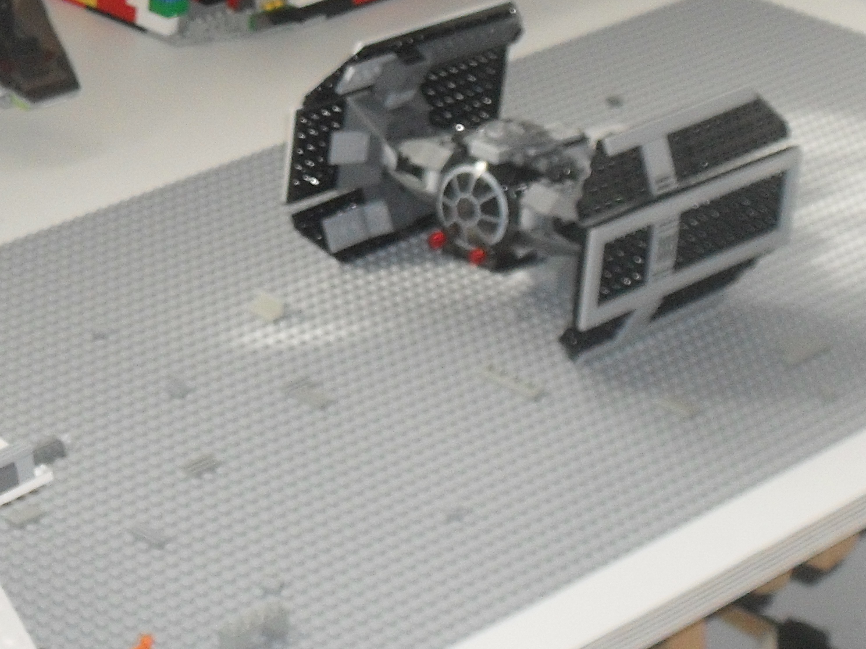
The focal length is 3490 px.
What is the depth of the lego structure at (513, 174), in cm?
166.8
